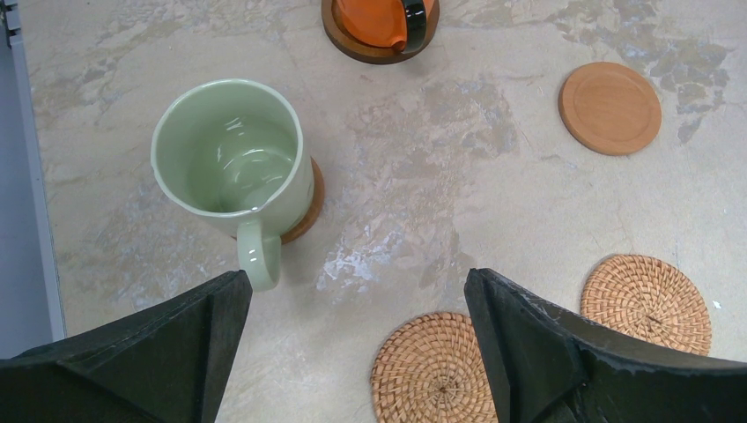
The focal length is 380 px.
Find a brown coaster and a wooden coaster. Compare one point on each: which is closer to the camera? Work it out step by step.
Brown coaster: pixel (641, 299), depth: about 29.0 cm
Wooden coaster: pixel (608, 101), depth: about 33.4 cm
Comparison: 29.0 < 33.4
Answer: brown coaster
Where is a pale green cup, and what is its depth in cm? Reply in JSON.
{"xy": [229, 154], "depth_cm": 28.2}
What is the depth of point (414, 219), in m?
0.307
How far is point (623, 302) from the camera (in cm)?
29.0
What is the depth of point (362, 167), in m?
0.317
